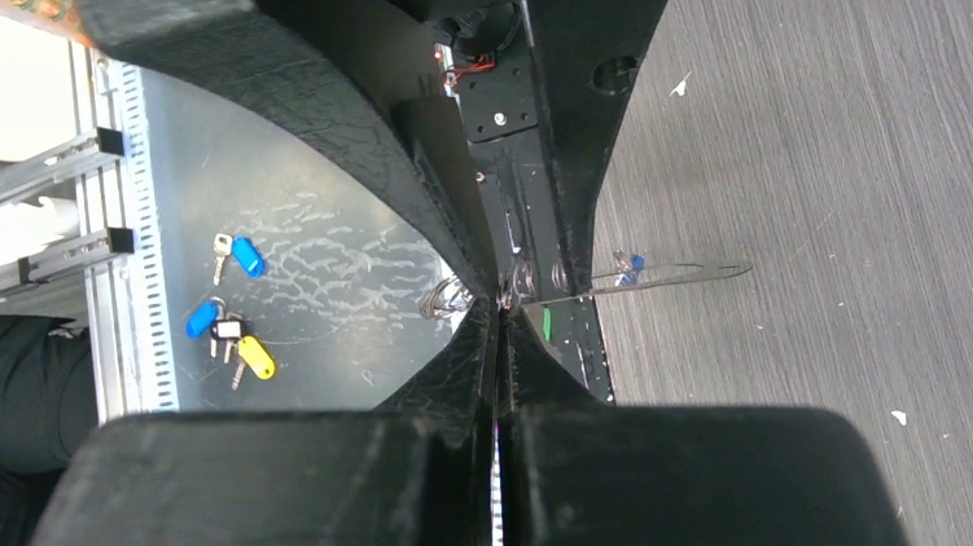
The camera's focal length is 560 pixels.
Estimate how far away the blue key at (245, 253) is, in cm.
59.7
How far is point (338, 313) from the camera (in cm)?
53.2
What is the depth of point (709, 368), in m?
0.42
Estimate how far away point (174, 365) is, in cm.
60.0
